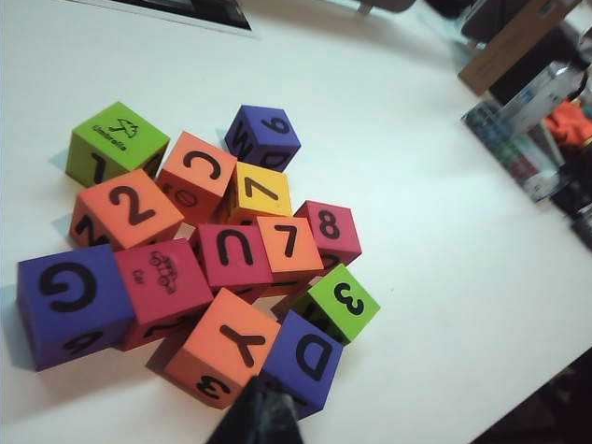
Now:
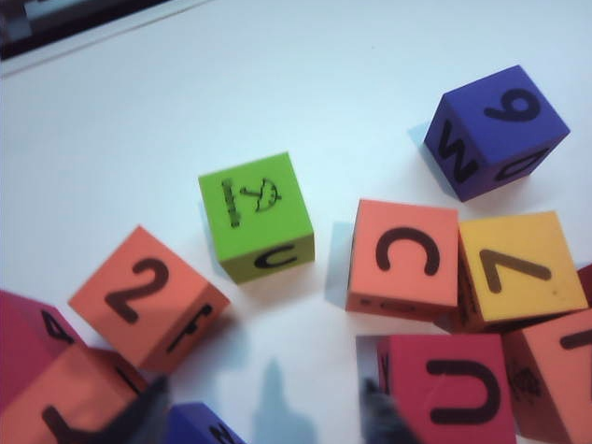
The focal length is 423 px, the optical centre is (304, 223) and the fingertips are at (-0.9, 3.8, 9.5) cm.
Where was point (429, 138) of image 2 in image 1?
[228, 136]
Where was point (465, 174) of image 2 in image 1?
[245, 153]
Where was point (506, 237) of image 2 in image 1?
[260, 176]
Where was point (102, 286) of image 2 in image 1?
out of view
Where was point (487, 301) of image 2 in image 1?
[243, 199]
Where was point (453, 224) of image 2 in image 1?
[233, 162]
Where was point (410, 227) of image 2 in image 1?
[208, 154]
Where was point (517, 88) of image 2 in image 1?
[279, 118]
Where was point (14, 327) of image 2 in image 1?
out of view
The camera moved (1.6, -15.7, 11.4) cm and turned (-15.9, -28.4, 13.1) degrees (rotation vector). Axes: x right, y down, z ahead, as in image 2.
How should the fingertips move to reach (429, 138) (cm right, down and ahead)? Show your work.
In image 1: (228, 136)
Lens distortion: small
Without the rotation = (228, 136) rotated by (15.9, 28.4, -13.1) degrees = (410, -6)
Parallax in y = -6 - 138 = -144 px
Pixels from centre = -6 - 223 = -229 px
Depth = (focal length * move down - pixels from centre * move ahead) / parallax = (423 * (-15.7) - (-229) * 11.4) / (-144) = (-6641.1 - (-2610.6)) / (-144) = -4030.5 / (-144) = 28.0 cm
Right of the camera = (x - centre x) * depth / focal length = (429 - 304) * 28.0 / 423 = 8.3 cm
Down from the camera = (y - centre y) * depth / focal length = (138 - 223) * 28.0 / 423 = -5.6 cm
From the fingertips = (right, down, depth) - fingertips = (8.3, -5.6, 28.0) - (-0.9, 3.8, 9.5) = (9.2, -9.4, 18.5) cm
Would the fingertips close on that exact spot? no
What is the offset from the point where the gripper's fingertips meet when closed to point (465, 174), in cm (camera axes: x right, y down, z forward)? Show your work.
In image 1: (245, 153)
Lens distortion: small
Without the rotation = (245, 153) rotated by (15.9, 28.4, -13.1) degrees = (433, 6)
Parallax in y = 6 - 174 = -168 px
Pixels from centre = 6 - 223 = -217 px
Depth = (focal length * move down - pixels from centre * move ahead) / parallax = (423 * (-15.7) - (-217) * 11.4) / (-168) = (-6641.1 - (-2473.8)) / (-168) = -4167.3 / (-168) = 24.8 cm
Right of the camera = (x - centre x) * depth / focal length = (465 - 304) * 24.8 / 423 = 9.4 cm
Down from the camera = (y - centre y) * depth / focal length = (174 - 223) * 24.8 / 423 = -2.9 cm
From the fingertips = (right, down, depth) - fingertips = (9.4, -2.9, 24.8) - (-0.9, 3.8, 9.5) = (10.3, -6.7, 15.3) cm
Would the fingertips close on that exact spot? no
